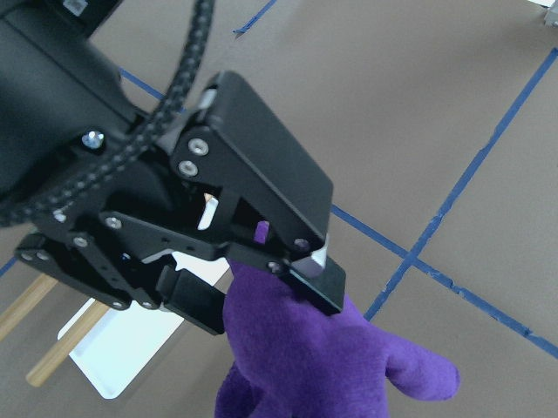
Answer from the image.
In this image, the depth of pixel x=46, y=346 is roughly 47.0 cm.
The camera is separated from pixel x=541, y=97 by 48.9 cm.
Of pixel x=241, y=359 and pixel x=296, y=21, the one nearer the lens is pixel x=241, y=359.
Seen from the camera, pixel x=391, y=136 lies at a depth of 50.5 cm.
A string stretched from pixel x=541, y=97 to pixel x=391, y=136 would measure 18.6 cm.
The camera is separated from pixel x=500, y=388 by 37.2 cm.
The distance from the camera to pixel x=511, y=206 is 44.0 cm.
